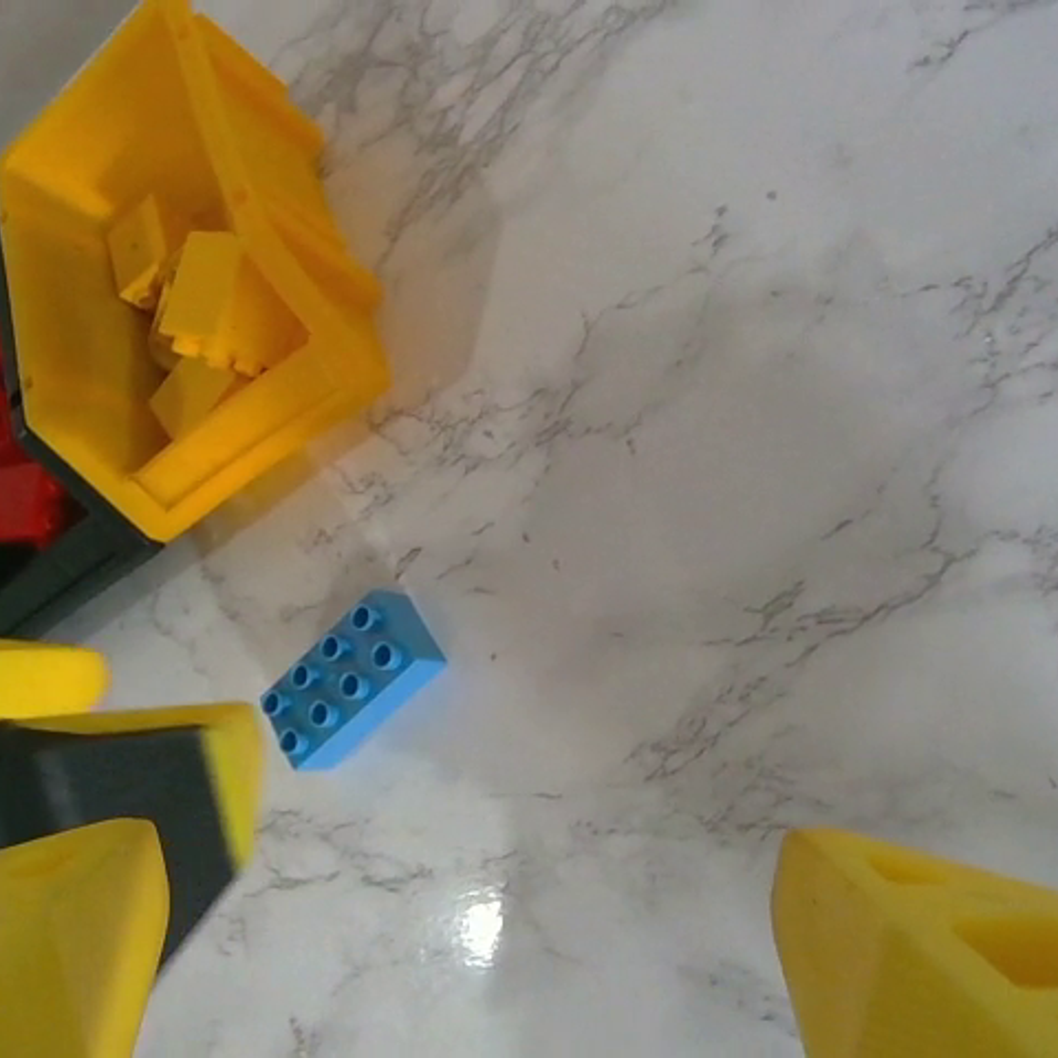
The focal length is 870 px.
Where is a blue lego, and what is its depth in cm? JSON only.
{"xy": [380, 655], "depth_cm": 28.6}
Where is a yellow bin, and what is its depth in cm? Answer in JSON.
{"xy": [173, 115], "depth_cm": 37.1}
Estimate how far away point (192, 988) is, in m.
0.330
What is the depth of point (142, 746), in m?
0.170
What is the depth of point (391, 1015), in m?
0.284
